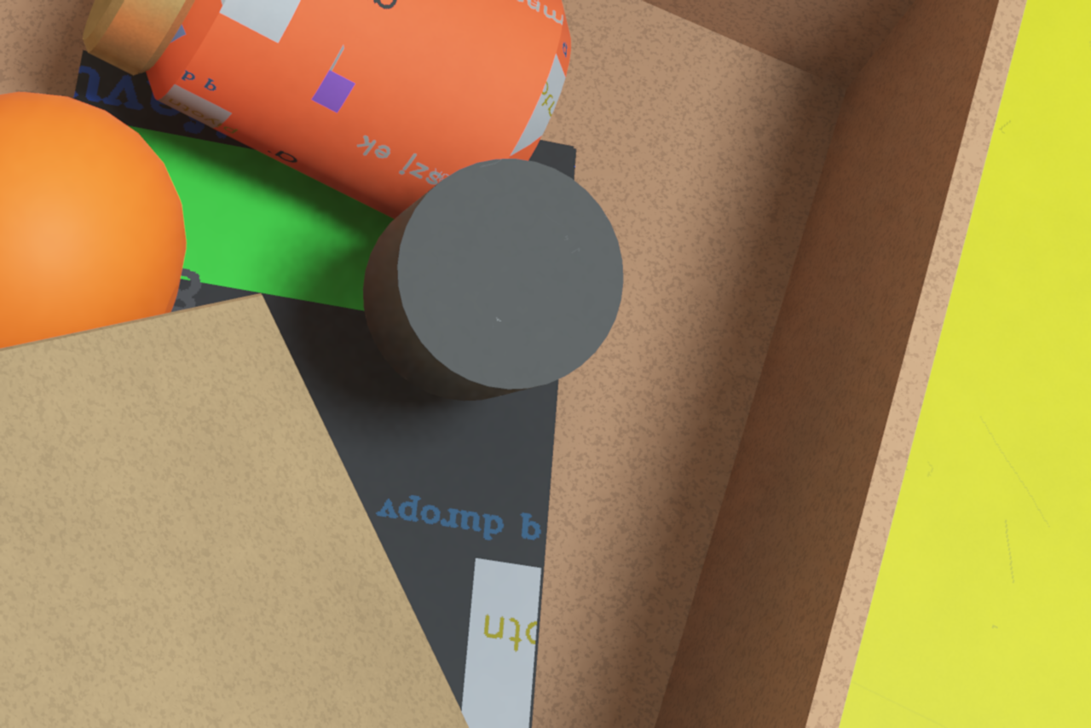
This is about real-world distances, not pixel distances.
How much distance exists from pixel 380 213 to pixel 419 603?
9.9 cm

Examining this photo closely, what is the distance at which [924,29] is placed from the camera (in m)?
0.511

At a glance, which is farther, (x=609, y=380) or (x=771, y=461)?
(x=609, y=380)

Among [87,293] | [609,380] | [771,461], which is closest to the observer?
[87,293]

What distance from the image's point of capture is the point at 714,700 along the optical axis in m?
0.447

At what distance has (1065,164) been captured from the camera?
589mm

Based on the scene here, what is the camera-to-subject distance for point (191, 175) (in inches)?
19.75

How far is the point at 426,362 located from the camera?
0.428 metres

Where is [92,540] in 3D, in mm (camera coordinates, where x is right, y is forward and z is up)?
(-78, 361, -30)

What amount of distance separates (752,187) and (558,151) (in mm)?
58

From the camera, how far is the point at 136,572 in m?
0.365

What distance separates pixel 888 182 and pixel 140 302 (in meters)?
0.173

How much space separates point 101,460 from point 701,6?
25.5cm

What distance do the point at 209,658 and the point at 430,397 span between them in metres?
0.138

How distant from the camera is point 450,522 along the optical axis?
0.485 metres

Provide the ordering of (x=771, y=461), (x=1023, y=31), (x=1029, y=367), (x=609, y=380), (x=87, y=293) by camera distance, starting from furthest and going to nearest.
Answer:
(x=1023, y=31), (x=1029, y=367), (x=609, y=380), (x=771, y=461), (x=87, y=293)

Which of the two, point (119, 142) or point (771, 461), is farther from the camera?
point (771, 461)

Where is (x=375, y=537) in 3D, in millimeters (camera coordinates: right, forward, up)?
(-34, 413, -34)

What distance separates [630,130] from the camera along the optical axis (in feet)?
1.814

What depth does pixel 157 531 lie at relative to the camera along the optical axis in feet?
1.222

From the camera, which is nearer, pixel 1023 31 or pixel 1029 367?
pixel 1029 367

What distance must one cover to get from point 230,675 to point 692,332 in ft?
0.655

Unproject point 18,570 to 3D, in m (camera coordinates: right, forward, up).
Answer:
(-0.088, 0.347, -0.034)
